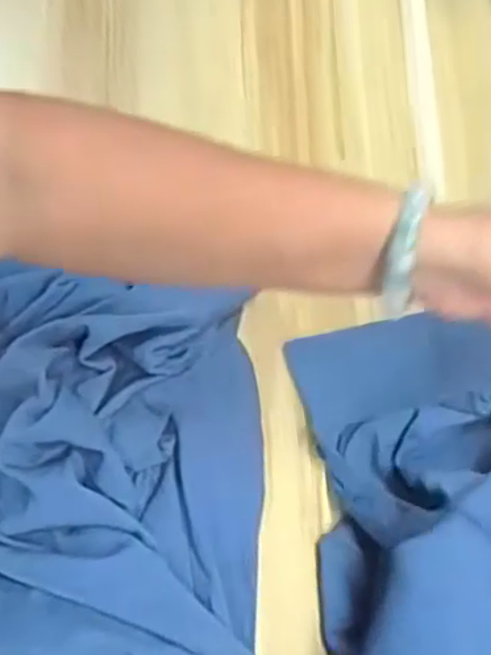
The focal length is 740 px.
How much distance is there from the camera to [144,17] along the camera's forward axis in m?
0.704

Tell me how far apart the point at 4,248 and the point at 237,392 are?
0.231 metres

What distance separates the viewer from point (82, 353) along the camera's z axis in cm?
50.1

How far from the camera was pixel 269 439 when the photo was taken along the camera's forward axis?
0.532 meters

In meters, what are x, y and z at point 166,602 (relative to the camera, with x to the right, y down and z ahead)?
(-0.046, 0.169, 0.464)

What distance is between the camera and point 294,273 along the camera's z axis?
1.228 feet

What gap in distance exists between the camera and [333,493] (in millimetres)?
515

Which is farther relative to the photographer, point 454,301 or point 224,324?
point 224,324

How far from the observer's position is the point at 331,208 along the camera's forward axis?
35.1 centimetres

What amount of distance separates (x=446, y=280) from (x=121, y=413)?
0.242 metres

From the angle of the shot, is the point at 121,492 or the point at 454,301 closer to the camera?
the point at 454,301

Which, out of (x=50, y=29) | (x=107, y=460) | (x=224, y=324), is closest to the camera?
(x=107, y=460)

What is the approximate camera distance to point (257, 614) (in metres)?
0.498

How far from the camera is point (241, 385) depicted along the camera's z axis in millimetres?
548

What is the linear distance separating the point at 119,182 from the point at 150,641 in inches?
10.53

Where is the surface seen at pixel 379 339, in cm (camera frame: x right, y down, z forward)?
(9.8, 0.9, 52.8)

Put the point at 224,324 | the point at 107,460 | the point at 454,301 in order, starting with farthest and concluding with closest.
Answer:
the point at 224,324, the point at 107,460, the point at 454,301

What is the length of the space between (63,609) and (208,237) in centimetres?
24.0

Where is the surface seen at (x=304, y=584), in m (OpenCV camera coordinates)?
(0.042, 0.175, 0.499)

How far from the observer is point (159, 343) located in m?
0.500

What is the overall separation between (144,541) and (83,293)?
0.176 metres

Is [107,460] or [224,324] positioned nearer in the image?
[107,460]

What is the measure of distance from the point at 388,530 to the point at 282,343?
159 millimetres
